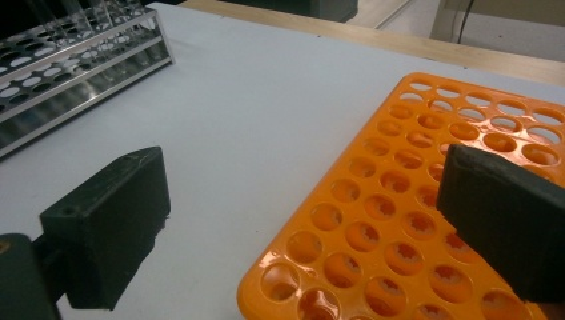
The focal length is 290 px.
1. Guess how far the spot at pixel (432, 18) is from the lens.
2031mm
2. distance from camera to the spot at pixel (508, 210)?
67mm
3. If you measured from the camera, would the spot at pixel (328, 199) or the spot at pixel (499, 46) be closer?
the spot at pixel (328, 199)
